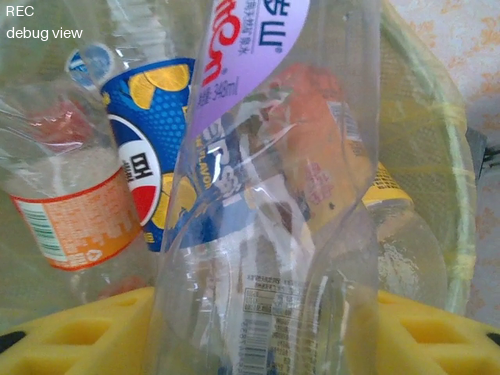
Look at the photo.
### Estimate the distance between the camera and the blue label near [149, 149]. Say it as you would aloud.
Five inches.

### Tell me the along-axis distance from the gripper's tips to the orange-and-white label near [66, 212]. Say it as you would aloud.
Two inches.

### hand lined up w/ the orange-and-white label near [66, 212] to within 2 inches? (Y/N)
N.

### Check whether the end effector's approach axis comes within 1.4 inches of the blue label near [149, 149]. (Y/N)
N.

